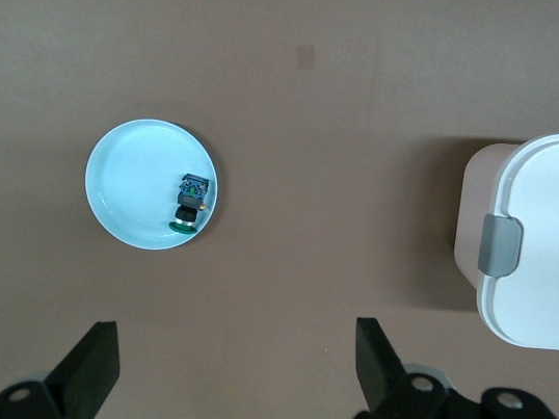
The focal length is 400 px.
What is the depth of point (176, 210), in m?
0.58
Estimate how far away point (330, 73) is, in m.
0.54
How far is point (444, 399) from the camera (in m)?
0.10
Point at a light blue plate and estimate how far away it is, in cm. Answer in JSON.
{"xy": [138, 164], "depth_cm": 56.8}
